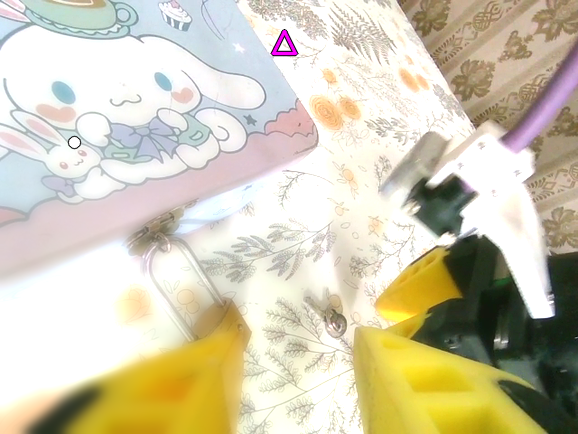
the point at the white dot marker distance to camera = 10.1 cm
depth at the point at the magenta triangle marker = 33.1 cm
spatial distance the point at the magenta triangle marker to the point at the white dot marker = 27.6 cm
